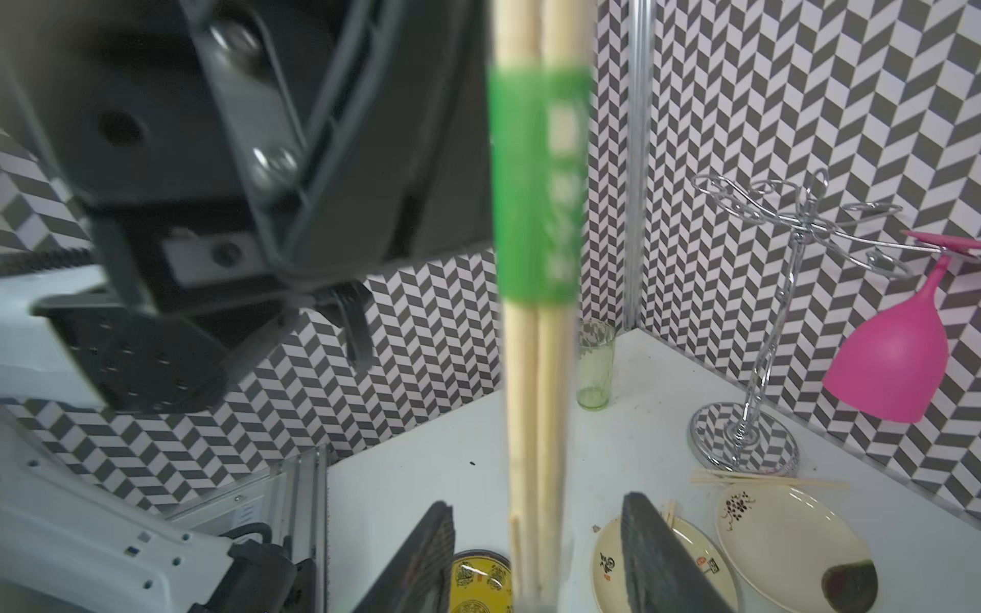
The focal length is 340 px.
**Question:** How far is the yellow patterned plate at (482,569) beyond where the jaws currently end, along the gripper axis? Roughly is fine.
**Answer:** approx. 18 cm

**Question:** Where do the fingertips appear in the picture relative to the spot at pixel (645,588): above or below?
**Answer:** above

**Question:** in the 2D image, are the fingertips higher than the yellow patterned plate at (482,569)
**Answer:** yes

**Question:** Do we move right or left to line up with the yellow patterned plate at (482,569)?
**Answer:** left

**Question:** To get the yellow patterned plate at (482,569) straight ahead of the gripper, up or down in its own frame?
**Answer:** down

